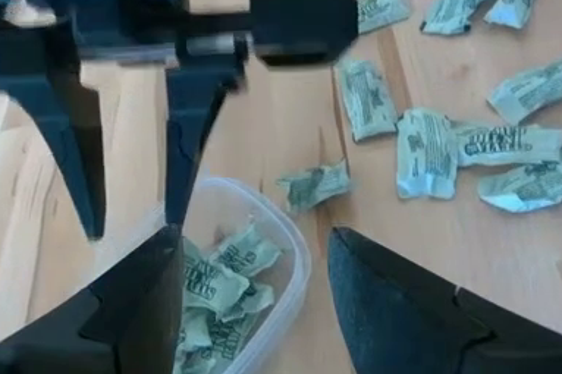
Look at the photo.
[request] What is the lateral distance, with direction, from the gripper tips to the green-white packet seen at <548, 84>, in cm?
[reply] 17.3 centimeters to the right
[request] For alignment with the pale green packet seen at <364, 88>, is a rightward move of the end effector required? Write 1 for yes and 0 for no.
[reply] 1
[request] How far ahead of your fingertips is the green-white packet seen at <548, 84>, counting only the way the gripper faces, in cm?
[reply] 16.2 centimeters
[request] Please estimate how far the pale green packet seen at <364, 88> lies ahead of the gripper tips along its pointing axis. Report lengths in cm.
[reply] 20.4 centimeters
